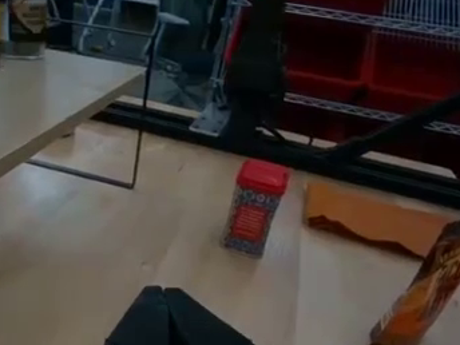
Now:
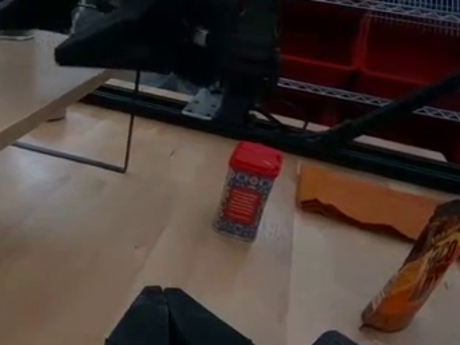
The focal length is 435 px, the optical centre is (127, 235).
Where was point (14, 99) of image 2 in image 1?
[25, 119]
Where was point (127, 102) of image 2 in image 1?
[135, 118]
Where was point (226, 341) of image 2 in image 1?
on the gripper
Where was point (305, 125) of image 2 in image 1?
[311, 140]
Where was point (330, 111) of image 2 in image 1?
[337, 126]
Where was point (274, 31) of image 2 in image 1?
[281, 49]
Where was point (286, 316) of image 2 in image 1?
[294, 334]
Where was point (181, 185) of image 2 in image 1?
[188, 201]
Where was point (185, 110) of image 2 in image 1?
[192, 126]
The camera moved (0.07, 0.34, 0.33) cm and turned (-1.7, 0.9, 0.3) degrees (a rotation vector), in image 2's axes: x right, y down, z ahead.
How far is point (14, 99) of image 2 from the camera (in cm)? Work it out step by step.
In image 1: (25, 119)
Lens distortion: small
With the camera's turn undone = (25, 119) rotated by (1.7, -0.9, -0.3) degrees = (16, 105)
Parallax in y = 105 - 99 = 6 px, too small to triangulate
Estimated depth ≈ 27.7 cm
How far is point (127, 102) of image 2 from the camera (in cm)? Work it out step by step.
In image 1: (135, 118)
Lens distortion: small
With the camera's turn undone = (135, 118) rotated by (1.7, -0.9, -0.3) degrees = (128, 104)
Parallax in y = 104 - 102 = 2 px, too small to triangulate
Estimated depth ≈ 71.0 cm
